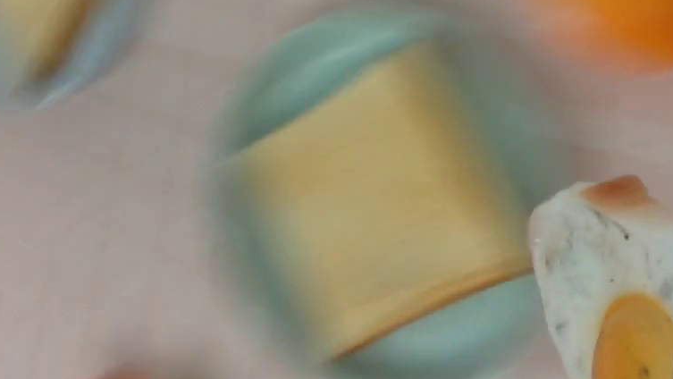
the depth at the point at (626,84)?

It's about 320 mm away.

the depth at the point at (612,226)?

It's about 146 mm away.

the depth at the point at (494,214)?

It's about 338 mm away.

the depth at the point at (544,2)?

It's about 344 mm away.

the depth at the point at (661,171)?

It's about 310 mm away.

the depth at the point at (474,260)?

It's about 341 mm away.

